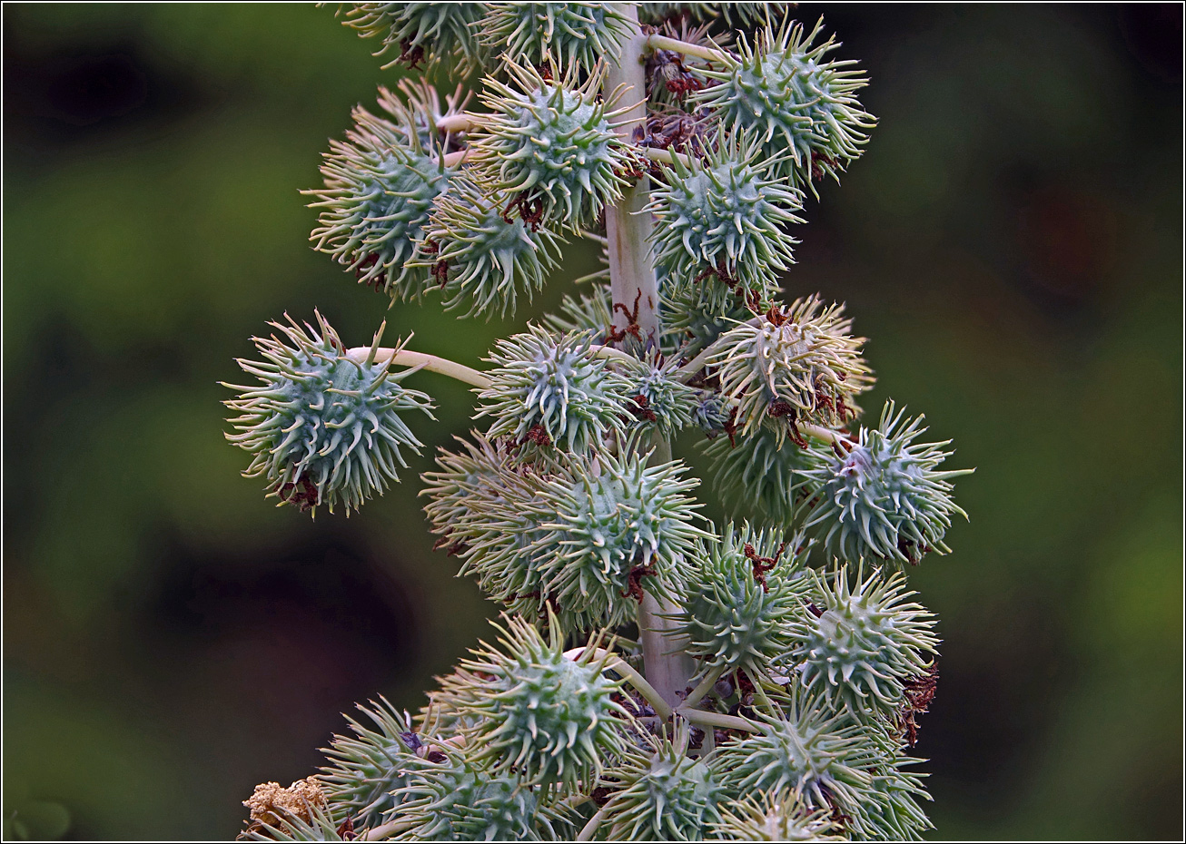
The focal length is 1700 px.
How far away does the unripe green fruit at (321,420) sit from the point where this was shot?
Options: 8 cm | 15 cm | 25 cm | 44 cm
25 cm
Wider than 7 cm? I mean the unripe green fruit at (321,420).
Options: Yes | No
No
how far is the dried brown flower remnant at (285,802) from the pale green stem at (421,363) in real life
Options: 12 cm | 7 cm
7 cm
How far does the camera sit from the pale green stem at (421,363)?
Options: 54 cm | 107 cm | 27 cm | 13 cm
27 cm
